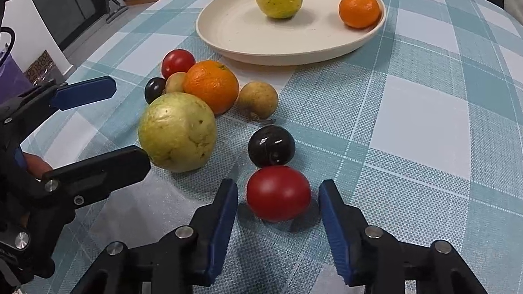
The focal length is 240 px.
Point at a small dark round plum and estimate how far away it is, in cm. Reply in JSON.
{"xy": [271, 147], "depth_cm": 12.8}
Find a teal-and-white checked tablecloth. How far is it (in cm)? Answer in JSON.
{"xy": [442, 132], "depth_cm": 14.1}
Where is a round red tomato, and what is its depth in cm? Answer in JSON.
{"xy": [278, 197], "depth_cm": 10.6}
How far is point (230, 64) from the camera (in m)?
0.211
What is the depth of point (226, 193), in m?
0.105
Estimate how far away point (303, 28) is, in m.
0.227
